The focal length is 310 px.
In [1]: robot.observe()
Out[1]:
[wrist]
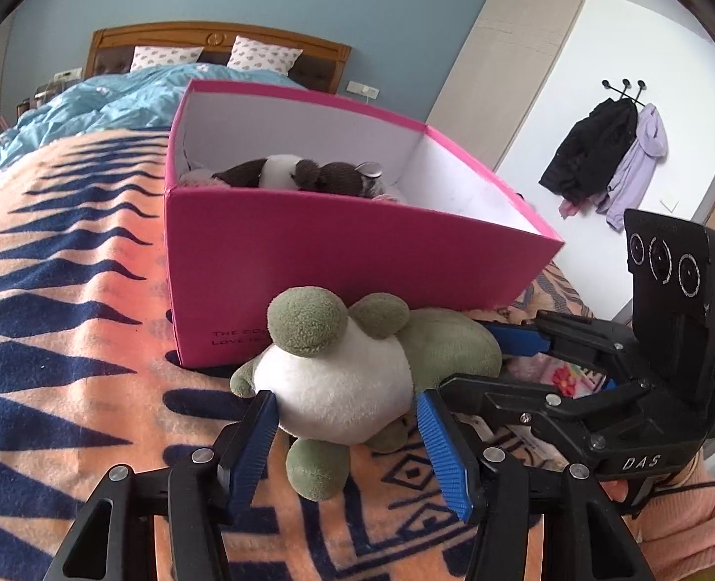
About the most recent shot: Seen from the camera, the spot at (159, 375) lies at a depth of 12.8 centimeters.
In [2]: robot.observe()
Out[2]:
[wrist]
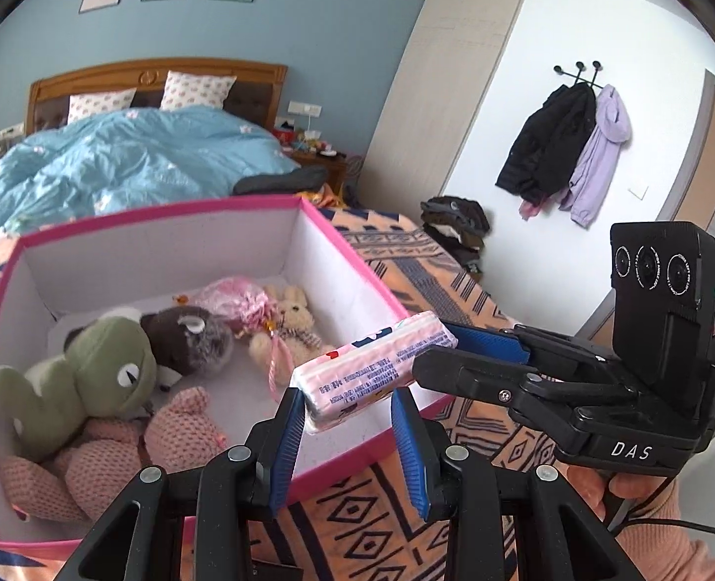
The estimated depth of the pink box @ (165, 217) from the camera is 22.3 centimeters.
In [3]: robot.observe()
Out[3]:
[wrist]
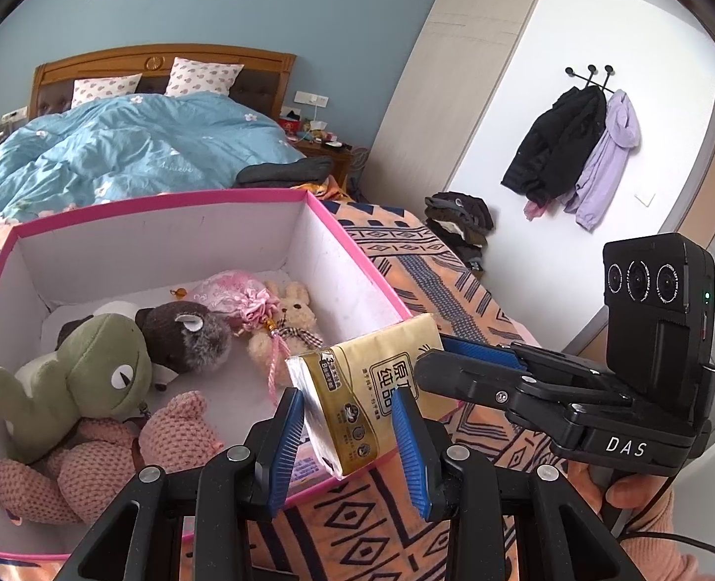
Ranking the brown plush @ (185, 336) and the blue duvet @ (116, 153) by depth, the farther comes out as the blue duvet.
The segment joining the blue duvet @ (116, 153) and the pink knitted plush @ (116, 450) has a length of 92.5 centimeters.
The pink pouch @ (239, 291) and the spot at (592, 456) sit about 26.1 centimeters from each other.
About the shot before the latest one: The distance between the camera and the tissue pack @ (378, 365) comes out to 12.1 centimeters.
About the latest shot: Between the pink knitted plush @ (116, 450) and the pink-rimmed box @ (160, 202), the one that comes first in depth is the pink knitted plush.
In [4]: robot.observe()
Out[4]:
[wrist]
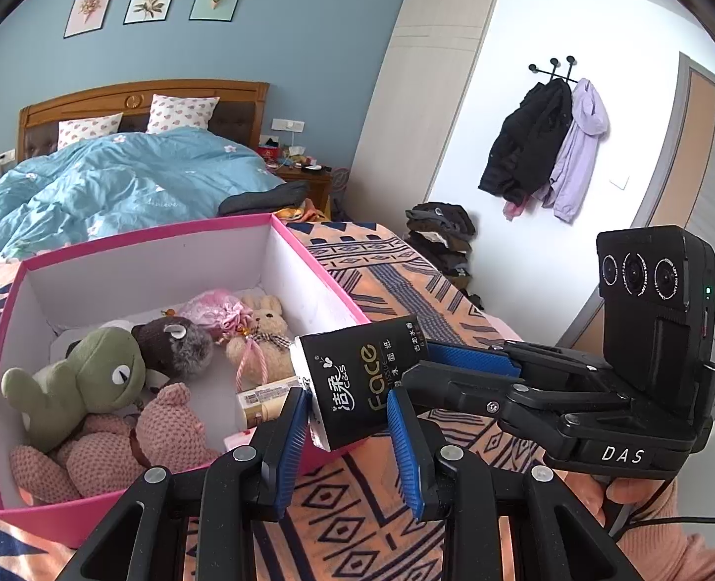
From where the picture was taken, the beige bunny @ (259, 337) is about 27.1 centimeters away.
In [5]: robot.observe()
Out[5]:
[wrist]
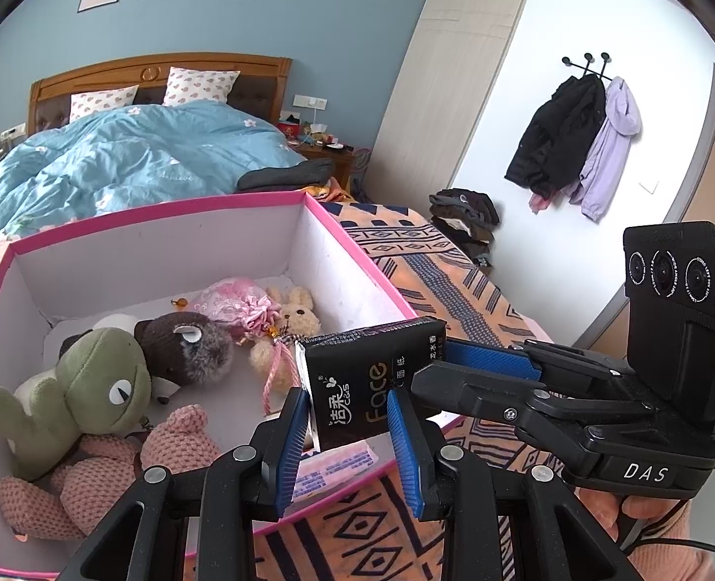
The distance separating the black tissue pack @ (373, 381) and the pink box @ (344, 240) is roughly 14.7 centimeters.
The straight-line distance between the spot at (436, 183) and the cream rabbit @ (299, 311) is 185.6 centimeters.
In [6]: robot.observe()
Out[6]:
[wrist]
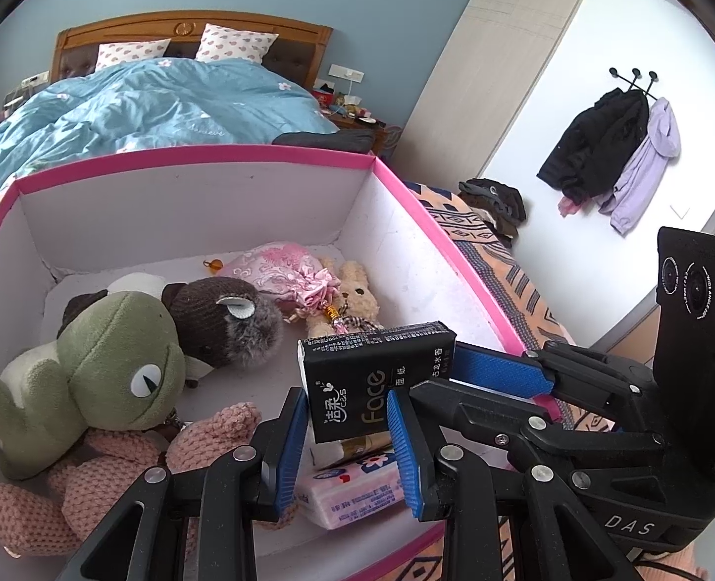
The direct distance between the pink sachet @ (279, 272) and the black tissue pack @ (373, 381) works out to 11.7 centimeters.
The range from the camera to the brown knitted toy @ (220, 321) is 14.8 centimeters.
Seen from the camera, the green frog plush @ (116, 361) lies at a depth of 9.0 centimeters.
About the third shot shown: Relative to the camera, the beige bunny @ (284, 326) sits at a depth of 24.4 centimeters.
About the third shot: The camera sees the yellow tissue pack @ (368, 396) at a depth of 11.3 centimeters.
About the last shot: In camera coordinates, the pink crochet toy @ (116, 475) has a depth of 8.2 centimeters.
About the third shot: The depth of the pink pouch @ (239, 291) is 24.6 centimeters.
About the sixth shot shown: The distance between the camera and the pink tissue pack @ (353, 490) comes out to 11.8 centimeters.
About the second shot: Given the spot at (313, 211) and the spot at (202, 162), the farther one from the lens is the spot at (202, 162).
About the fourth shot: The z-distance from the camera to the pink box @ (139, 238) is 23.8 centimeters.
